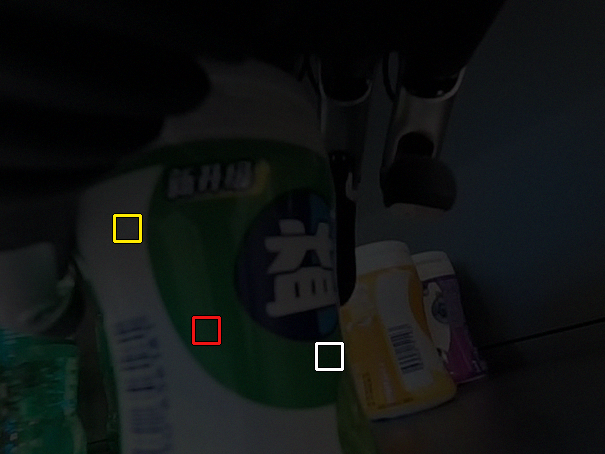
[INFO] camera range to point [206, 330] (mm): 70
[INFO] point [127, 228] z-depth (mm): 72
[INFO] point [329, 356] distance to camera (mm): 78
